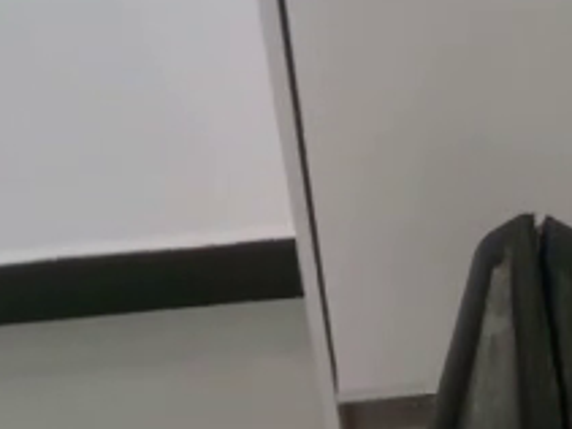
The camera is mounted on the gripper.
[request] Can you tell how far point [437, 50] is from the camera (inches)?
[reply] 19.9 inches.
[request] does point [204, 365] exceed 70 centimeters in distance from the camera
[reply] Yes
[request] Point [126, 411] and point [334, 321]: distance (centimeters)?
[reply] Roughly 38.8 centimeters.
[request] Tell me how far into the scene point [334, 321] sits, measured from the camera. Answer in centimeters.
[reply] Roughly 62.6 centimeters.
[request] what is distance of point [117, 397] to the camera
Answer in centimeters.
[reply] 95.2 centimeters or so.
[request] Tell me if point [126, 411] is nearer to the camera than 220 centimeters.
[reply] Yes
